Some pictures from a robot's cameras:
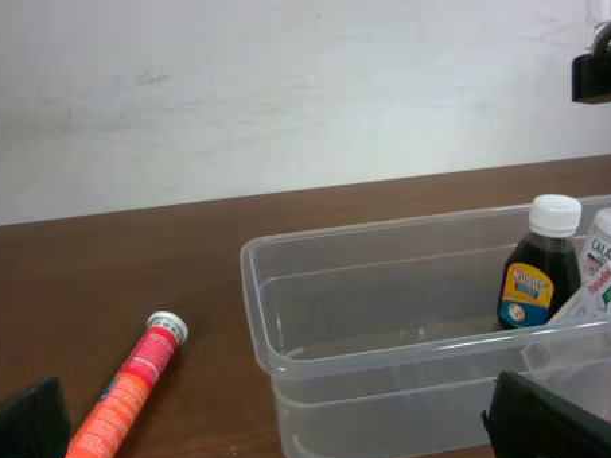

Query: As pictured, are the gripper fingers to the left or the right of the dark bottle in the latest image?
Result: Left.
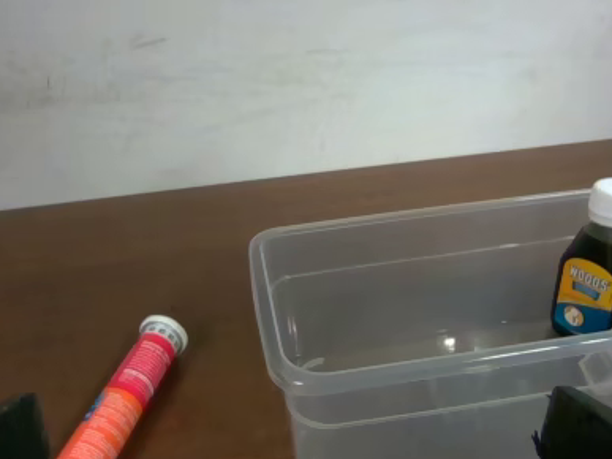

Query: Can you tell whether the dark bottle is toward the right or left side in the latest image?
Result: Right.
